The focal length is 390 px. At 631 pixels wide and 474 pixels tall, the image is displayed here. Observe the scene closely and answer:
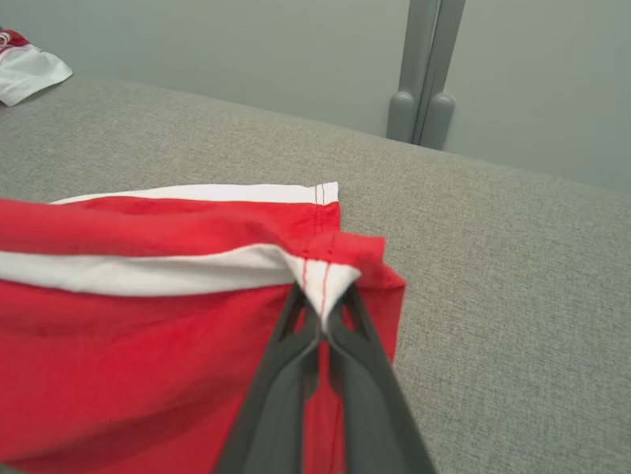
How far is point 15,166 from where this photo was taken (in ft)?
1.063

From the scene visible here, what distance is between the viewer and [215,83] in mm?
742

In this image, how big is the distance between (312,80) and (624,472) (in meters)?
0.631

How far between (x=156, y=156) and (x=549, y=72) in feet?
1.647

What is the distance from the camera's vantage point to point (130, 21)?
0.713 m

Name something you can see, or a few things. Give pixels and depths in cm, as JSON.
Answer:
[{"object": "grey post", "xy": [422, 51], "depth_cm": 57.0}]

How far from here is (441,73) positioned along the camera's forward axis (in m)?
0.579

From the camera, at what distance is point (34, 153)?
0.335m

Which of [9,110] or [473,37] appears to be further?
[473,37]

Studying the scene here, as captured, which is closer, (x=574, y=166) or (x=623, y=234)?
(x=623, y=234)

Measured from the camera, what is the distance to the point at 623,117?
53.2 cm

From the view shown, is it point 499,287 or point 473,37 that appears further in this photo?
point 473,37

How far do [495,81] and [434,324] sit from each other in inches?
18.52

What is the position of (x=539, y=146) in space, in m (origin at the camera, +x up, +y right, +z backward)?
(0.133, 0.333, -0.601)

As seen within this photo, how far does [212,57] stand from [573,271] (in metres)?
0.660

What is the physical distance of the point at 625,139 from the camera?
0.548m

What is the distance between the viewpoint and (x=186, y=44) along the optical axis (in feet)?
2.314

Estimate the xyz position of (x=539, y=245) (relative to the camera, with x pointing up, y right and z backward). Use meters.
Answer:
(-0.006, 0.146, -0.256)
